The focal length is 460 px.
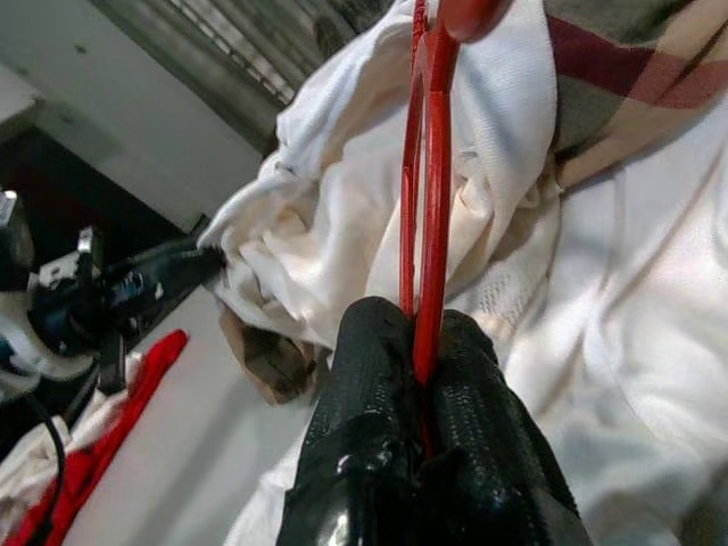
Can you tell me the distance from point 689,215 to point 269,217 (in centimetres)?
21.6

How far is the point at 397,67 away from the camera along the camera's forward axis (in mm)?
230

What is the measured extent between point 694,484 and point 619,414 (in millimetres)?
26

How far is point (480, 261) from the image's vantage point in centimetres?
22.2

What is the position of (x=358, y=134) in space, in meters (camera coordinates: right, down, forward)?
(-0.002, -0.078, 0.255)

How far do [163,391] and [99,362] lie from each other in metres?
0.41

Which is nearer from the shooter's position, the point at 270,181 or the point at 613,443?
the point at 613,443

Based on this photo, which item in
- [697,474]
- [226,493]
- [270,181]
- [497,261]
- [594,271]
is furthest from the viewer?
[226,493]

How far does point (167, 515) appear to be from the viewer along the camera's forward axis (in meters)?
0.40

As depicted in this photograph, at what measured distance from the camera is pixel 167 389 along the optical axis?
63.5 centimetres

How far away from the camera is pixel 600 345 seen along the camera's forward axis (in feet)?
0.55

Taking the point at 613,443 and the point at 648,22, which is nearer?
the point at 613,443

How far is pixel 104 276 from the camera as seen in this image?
0.957 ft

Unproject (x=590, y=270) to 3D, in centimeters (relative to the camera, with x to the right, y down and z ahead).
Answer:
(9.5, -0.2, 18.9)

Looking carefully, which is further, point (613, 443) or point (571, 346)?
point (571, 346)

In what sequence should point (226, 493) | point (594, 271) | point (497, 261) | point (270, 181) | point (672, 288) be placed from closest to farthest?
point (672, 288) → point (594, 271) → point (497, 261) → point (270, 181) → point (226, 493)

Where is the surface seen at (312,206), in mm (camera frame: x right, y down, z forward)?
(-31, -42, 280)

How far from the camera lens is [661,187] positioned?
0.18 metres

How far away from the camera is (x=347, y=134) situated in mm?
254

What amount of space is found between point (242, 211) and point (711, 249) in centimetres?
23.8

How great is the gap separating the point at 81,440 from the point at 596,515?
751 millimetres

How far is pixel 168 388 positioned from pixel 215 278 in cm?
39.9

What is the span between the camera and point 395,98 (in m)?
0.24
